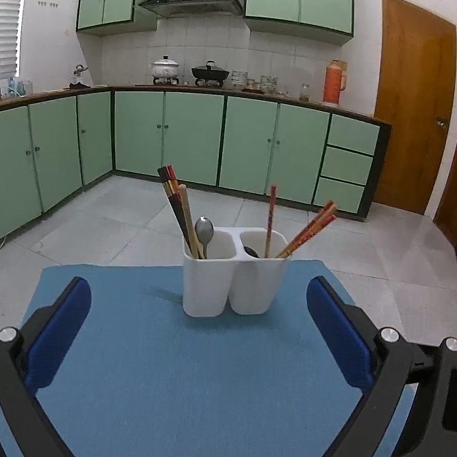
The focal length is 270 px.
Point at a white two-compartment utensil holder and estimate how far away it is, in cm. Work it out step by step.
Location: (239, 278)
Opposite edges: (183, 272), (284, 272)
Size in pixels = 284 - 183 = 101 px
Real size ≈ 14.0 cm
Depth = focal length · real size / size in pixels = 270 · 14.0 / 101 = 37.4 cm
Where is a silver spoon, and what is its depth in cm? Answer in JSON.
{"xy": [203, 225], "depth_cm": 38.0}
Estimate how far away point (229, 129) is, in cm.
182.0
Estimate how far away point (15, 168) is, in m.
1.22
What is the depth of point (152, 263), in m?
1.27
